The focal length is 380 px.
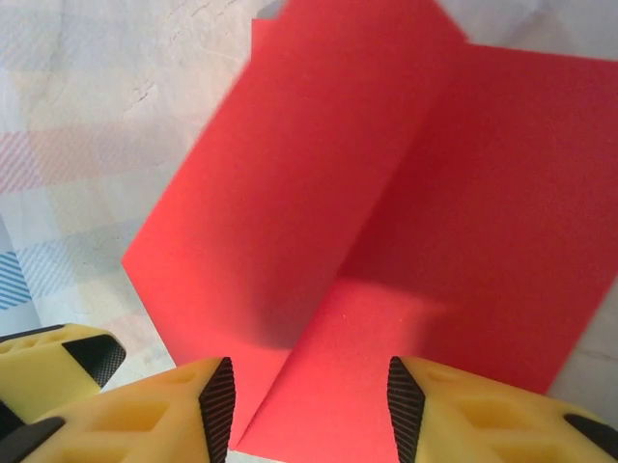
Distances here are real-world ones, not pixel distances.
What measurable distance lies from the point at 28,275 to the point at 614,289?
0.641m

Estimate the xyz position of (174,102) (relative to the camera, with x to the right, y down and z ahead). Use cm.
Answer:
(-4.8, -4.8, 14.0)

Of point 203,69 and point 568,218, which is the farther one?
point 203,69

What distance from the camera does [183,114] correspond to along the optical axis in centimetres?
13.8

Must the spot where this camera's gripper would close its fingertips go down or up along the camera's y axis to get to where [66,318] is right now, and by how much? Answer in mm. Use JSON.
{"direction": "down", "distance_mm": 62}

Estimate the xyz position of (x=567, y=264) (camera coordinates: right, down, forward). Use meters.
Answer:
(0.047, 0.006, 0.067)

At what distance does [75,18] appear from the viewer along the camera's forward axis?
176mm

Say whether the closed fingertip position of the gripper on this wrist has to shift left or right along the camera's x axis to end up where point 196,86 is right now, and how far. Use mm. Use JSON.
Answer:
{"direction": "left", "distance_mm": 38}

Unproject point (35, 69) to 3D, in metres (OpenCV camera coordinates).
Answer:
(-0.171, -0.104, 0.239)

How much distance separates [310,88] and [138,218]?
13.8 centimetres

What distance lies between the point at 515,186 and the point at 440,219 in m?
0.016

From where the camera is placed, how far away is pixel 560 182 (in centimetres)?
6.5

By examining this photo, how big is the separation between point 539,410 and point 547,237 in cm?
3.0

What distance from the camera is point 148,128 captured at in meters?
0.159

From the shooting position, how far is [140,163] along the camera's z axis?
0.572 ft

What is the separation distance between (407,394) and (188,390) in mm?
43

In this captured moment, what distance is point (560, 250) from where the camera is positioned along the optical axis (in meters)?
0.068

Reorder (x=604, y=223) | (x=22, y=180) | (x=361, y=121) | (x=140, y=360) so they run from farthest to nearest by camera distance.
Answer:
(x=22, y=180)
(x=140, y=360)
(x=361, y=121)
(x=604, y=223)

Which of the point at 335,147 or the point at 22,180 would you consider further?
the point at 22,180

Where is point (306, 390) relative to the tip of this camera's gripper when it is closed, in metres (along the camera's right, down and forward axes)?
(-0.001, 0.019, 0.037)

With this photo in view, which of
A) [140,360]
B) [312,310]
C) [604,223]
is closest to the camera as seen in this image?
[604,223]

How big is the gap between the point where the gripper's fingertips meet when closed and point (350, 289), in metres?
0.025

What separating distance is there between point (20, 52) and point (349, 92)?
0.884 feet

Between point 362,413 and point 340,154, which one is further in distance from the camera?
point 362,413

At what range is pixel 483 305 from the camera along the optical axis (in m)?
0.081

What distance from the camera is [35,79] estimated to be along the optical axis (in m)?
0.244

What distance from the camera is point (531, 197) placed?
6.8cm
